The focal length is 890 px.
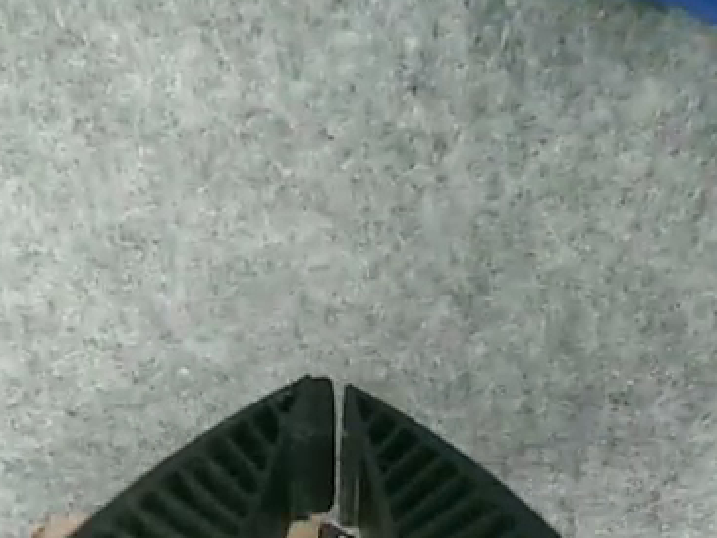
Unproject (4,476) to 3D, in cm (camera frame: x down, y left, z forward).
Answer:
(5.3, 9.0, 23.1)

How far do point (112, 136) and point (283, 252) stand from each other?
43 millimetres

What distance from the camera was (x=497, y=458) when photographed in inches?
8.48

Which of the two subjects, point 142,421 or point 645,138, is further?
point 142,421

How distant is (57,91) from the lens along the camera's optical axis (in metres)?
0.180

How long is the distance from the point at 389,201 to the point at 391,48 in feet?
0.106

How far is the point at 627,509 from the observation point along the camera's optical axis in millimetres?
219

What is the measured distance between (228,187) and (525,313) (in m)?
0.070

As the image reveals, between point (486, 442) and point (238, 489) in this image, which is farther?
point (486, 442)

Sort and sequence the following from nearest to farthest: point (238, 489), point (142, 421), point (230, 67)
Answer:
point (238, 489) → point (230, 67) → point (142, 421)

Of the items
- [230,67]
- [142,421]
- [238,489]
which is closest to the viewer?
[238,489]

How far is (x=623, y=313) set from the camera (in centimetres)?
19.5

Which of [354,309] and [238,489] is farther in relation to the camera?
[354,309]

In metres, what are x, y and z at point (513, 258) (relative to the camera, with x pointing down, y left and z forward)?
(-0.002, -0.033, 0.190)

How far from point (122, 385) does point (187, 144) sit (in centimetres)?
6.6

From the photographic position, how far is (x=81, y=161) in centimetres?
18.7

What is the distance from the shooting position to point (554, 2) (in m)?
0.165

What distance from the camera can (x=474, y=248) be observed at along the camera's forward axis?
190 millimetres

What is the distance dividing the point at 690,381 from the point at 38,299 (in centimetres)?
14.9

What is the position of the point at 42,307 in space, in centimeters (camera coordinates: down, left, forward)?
(0.9, 7.2, 20.6)

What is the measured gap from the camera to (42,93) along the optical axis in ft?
0.593

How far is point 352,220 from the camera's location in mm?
189

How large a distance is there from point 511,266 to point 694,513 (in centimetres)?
8.2
